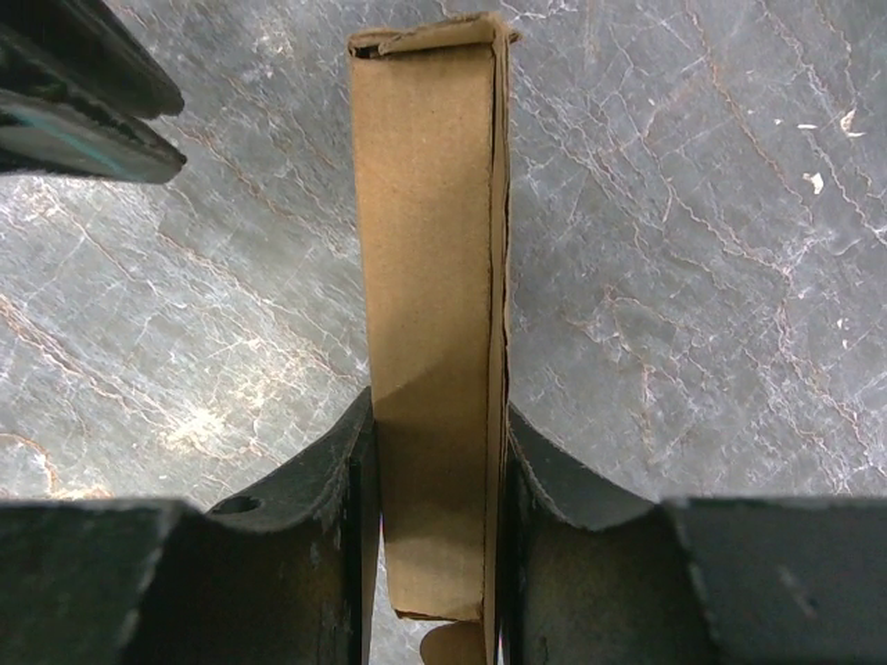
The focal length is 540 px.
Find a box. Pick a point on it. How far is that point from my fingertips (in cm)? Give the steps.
Where the fingertips would meet: at (432, 399), depth ≈ 14.9 cm
Box: at (430, 251), depth ≈ 9.7 cm
Ahead = object depth − fingertip depth = 9.7 − 14.9 = -5.2 cm
Right of the fingertips ≈ 0.0 cm
Down from the fingertips ≈ -3.3 cm
Straight-line distance = √(ahead² + right² + down²) = √((-5.2)² + 0.0² + (-3.3)²) = 6.2 cm
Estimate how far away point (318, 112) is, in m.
0.186
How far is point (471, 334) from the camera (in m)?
0.102
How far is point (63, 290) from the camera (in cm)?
19.0
